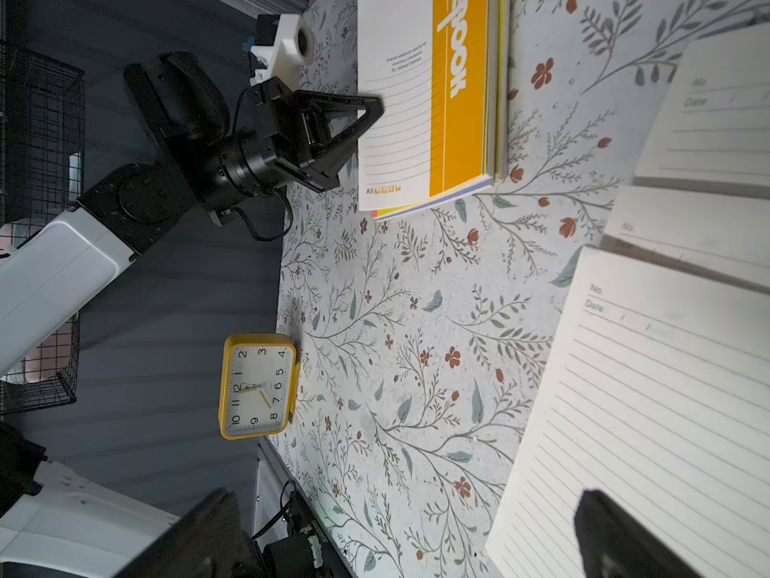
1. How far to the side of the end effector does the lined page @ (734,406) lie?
right 6in
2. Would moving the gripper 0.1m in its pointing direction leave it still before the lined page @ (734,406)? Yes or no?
no
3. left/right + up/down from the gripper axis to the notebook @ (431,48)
right 1in / up 5in
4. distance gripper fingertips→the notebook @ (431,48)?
12in
